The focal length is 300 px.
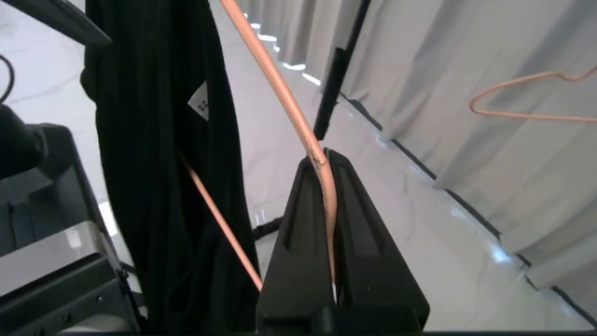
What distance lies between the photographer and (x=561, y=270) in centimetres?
113.9

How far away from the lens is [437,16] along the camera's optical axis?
1.245 m

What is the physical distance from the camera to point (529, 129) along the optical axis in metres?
1.140

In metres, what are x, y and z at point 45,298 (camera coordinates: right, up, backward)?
(-0.273, -0.141, -0.323)

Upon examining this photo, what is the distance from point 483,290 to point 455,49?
3.270ft

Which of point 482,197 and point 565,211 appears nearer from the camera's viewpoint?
point 565,211

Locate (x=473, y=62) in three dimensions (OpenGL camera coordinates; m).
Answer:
(0.722, 0.436, -1.219)

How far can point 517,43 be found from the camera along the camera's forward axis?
106.9cm

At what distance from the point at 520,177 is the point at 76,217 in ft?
4.837

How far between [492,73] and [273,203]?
1.027 metres

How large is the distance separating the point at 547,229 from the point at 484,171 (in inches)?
12.69

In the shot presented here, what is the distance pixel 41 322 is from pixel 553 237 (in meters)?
1.526

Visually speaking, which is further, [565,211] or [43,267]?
[565,211]

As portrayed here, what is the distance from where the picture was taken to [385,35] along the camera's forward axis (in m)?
1.559

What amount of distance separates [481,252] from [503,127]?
1.797 feet

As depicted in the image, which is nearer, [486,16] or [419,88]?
[486,16]

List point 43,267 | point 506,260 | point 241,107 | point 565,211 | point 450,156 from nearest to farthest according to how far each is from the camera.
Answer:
point 43,267 < point 565,211 < point 506,260 < point 450,156 < point 241,107

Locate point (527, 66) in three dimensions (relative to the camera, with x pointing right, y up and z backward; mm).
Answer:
(829, 367, -1068)

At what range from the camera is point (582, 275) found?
3.651 ft

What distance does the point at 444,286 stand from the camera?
118.4 cm

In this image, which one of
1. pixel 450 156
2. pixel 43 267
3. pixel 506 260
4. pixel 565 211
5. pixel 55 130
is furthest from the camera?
pixel 450 156

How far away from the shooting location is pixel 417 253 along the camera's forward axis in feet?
4.138

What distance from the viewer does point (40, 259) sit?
340mm
